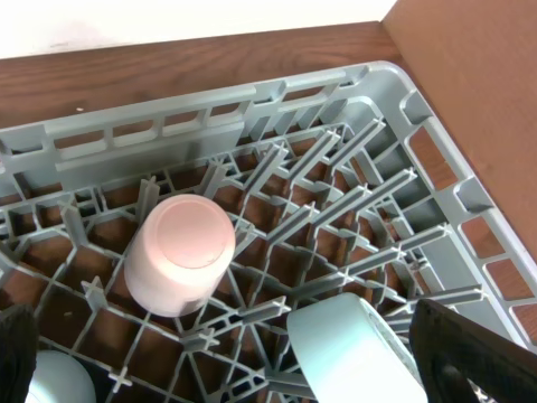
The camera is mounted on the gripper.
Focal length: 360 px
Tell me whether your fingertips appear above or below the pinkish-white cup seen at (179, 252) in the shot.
The fingertips appear below the pinkish-white cup seen at (179, 252) in the shot.
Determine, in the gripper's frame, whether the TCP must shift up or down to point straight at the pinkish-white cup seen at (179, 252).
Move the gripper down.
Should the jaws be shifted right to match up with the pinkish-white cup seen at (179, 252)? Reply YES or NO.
NO
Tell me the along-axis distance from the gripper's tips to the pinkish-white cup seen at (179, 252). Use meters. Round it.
It's 0.11 m.
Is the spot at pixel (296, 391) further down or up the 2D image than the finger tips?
In the 2D image, the spot at pixel (296, 391) appears further down.
